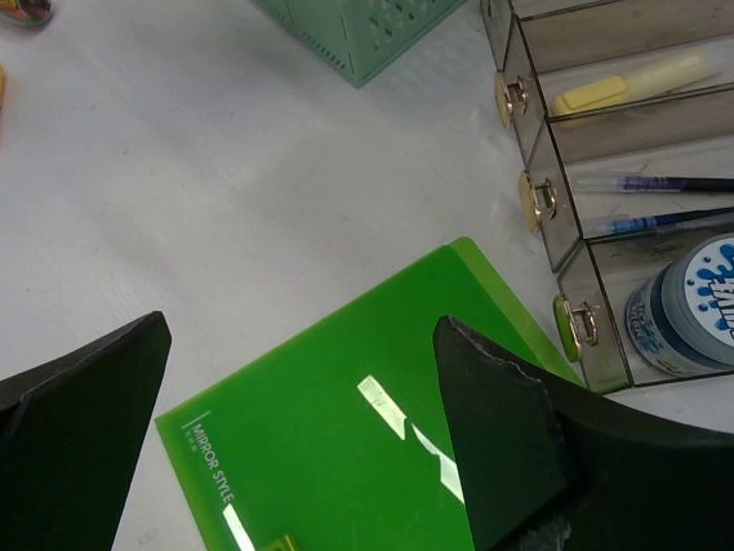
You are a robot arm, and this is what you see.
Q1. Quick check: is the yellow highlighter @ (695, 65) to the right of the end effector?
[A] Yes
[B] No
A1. A

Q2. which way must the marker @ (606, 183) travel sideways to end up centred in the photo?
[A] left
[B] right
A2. A

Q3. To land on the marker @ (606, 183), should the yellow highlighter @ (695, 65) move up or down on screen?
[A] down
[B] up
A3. A

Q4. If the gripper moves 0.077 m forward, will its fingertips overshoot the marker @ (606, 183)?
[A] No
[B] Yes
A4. A

